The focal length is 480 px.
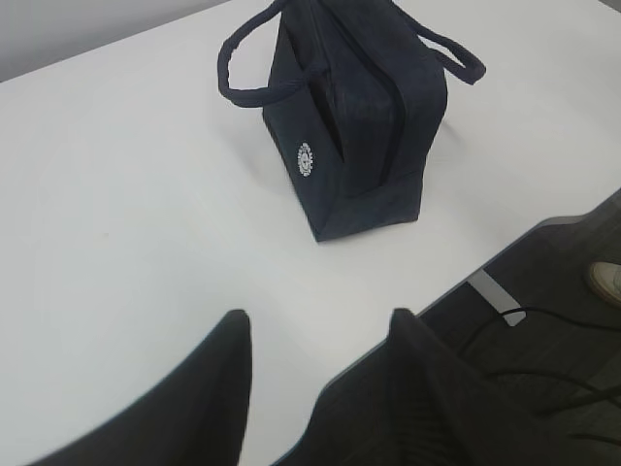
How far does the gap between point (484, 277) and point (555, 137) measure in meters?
0.76

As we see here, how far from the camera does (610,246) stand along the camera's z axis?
4.635 feet

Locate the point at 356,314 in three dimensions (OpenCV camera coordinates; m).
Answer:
(0.047, 0.098, 0.483)

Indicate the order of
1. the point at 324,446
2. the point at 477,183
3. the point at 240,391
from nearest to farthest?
1. the point at 240,391
2. the point at 477,183
3. the point at 324,446

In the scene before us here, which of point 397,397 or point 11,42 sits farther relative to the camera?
point 11,42

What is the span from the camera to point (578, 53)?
739mm

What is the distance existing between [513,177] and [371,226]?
0.20 metres

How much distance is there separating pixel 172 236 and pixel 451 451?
1.596 ft

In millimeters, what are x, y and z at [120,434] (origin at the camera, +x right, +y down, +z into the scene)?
(-27, 31, 69)

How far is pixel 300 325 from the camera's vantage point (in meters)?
0.47

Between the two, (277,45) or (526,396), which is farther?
(526,396)

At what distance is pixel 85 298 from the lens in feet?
1.57

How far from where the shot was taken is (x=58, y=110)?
24.65 inches

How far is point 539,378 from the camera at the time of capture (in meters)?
1.19

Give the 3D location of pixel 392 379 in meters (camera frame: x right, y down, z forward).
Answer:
(0.019, 0.038, 0.111)

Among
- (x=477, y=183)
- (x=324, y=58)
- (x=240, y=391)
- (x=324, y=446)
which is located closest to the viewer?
(x=240, y=391)

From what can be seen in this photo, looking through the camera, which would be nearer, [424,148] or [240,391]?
[240,391]

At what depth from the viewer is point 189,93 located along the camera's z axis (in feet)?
2.15

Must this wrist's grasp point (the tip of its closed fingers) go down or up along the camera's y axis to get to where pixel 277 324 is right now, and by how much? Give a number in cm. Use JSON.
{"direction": "down", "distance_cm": 7.1}

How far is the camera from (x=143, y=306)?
47.8 centimetres

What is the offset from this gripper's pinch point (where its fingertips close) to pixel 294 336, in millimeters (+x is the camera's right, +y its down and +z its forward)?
(-19, 81, 348)

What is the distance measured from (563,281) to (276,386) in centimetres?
116.6

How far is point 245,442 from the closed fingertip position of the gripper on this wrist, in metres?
0.34

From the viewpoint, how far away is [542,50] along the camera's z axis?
2.425 feet

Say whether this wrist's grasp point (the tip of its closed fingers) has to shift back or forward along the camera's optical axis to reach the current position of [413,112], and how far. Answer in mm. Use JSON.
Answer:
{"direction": "forward", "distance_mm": 289}

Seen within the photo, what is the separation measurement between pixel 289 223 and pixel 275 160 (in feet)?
0.31

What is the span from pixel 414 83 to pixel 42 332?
413mm
